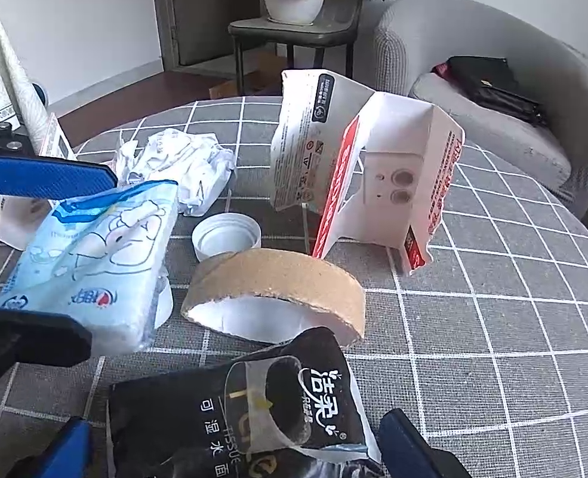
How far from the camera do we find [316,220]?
7.51 inches

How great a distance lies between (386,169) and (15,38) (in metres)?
2.031

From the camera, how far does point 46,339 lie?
6.9cm

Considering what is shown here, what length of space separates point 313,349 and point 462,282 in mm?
99

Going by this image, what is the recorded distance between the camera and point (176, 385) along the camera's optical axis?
97 millimetres

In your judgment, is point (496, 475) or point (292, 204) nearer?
point (496, 475)

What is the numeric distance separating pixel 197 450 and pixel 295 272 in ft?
0.209

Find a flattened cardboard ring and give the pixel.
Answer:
(284,291)

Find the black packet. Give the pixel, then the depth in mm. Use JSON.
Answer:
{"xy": [236, 446], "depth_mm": 83}

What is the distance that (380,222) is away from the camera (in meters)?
0.172

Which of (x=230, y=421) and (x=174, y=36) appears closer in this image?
(x=230, y=421)

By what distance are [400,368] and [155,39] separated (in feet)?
8.186

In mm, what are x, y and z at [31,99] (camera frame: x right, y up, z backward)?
(-455, 286, -514)

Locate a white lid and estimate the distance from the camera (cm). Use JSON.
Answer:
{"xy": [225, 235], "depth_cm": 17.3}

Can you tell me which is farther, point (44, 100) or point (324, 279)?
point (44, 100)

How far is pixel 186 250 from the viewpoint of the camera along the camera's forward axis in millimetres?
168

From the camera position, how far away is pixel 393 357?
133 mm

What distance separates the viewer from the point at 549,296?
16.9 centimetres

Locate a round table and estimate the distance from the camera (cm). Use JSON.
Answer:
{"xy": [505, 339], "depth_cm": 14.4}

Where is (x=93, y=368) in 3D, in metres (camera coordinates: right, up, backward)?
(-0.075, -0.047, -0.117)

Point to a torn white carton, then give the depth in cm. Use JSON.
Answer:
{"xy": [368, 177], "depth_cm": 16.1}

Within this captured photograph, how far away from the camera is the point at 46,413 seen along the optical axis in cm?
10.0
